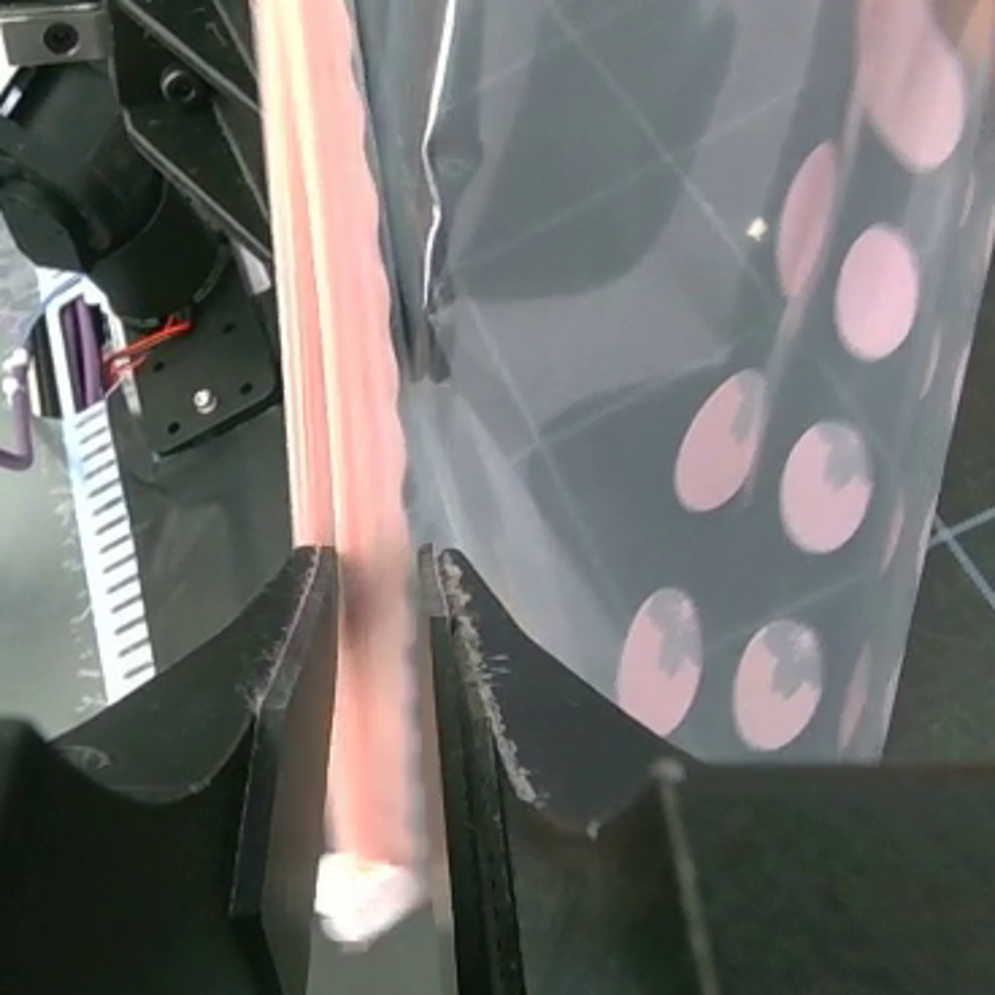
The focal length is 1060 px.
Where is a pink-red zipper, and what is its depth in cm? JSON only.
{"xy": [339, 336], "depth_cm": 13.3}
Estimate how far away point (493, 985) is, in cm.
6.2
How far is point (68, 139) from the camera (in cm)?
42.6
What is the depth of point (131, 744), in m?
0.077
